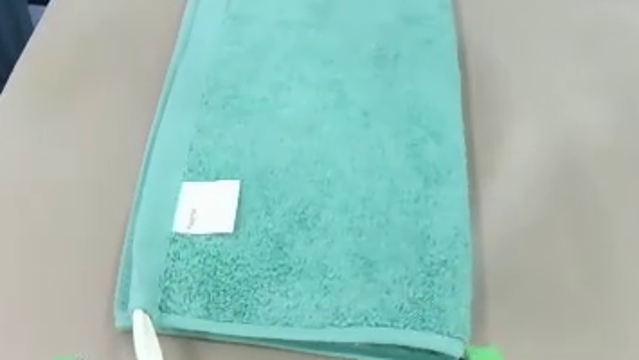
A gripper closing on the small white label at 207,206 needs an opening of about 3 centimeters.
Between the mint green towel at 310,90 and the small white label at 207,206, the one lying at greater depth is the mint green towel.
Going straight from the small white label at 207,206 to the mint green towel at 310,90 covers 10 centimeters.
